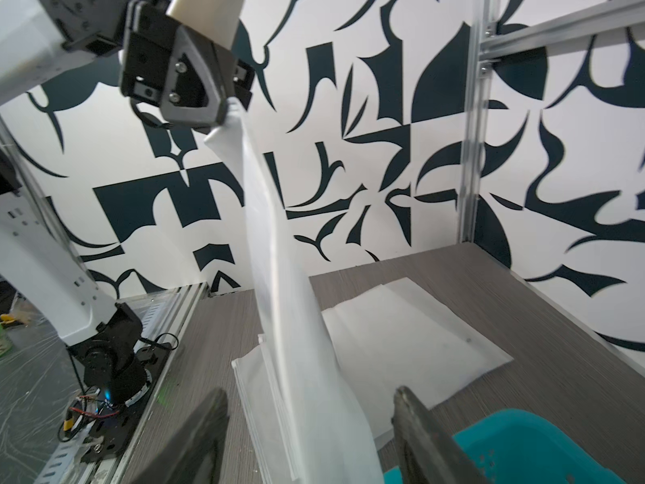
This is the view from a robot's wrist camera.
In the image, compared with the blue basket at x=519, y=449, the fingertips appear higher.
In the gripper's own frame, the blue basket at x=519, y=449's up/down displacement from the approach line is 17.7 cm down.
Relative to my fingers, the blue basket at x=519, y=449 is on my right.
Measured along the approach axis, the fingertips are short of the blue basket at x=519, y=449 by 8.1 cm.
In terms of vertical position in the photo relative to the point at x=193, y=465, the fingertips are further up.
